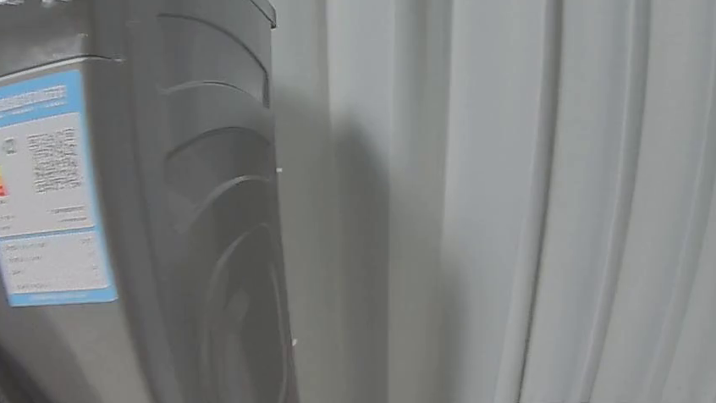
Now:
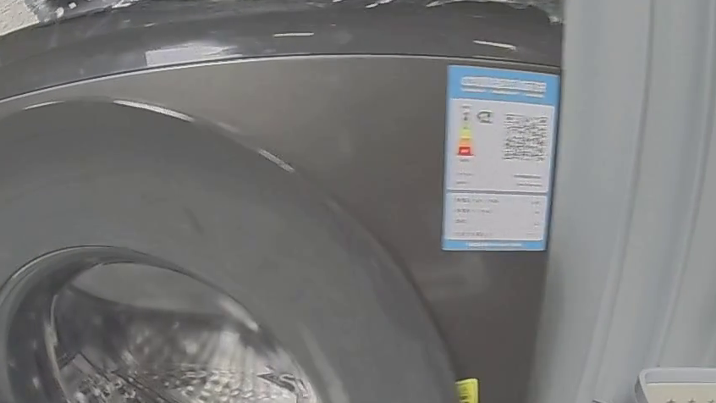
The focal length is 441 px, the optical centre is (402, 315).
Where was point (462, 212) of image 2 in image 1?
[15, 262]
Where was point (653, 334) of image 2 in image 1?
[578, 351]
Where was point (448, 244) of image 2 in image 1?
[14, 300]
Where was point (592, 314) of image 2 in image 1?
[498, 329]
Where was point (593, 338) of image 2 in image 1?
[502, 355]
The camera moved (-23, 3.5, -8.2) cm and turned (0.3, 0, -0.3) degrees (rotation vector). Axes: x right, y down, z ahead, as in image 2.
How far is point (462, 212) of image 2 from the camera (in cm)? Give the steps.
Same point in image 1: (15, 262)
Lens distortion: too large to triangulate
Estimated depth ~ 26.0 cm
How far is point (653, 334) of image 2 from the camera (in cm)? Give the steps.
Same point in image 1: (578, 351)
Lens distortion: too large to triangulate
Estimated depth ~ 95.7 cm
